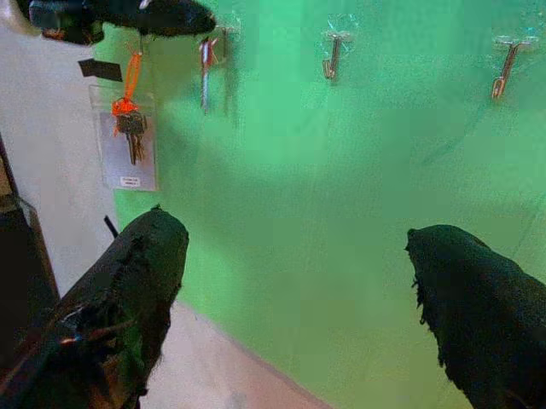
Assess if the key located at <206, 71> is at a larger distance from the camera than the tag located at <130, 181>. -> no
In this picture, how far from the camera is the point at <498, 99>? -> Close to 17.3 cm.
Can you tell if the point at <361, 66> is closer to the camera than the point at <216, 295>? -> yes
